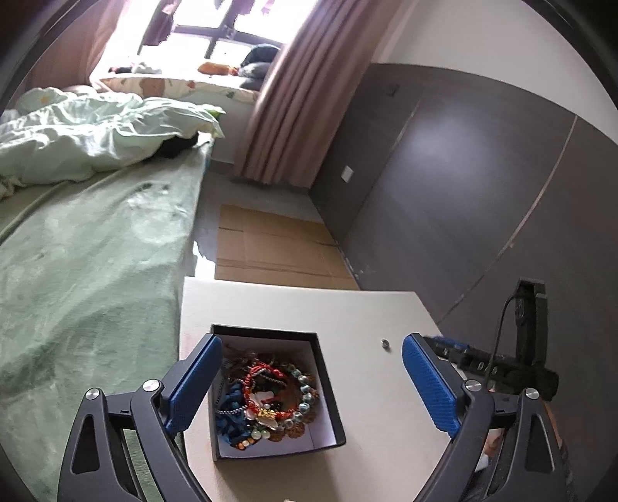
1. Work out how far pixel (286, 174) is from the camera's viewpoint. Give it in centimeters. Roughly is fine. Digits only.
161
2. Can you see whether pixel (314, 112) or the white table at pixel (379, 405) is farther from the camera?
pixel (314, 112)
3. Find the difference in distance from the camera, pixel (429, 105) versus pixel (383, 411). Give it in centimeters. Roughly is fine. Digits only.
55
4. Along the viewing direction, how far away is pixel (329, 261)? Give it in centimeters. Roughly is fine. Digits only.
124
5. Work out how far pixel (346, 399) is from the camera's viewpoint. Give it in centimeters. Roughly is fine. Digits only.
24
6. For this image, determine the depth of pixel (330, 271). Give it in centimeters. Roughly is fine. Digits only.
118
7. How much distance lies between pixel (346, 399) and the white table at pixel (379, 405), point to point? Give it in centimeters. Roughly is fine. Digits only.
5
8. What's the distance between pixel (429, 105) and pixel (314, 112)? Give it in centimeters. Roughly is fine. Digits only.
79
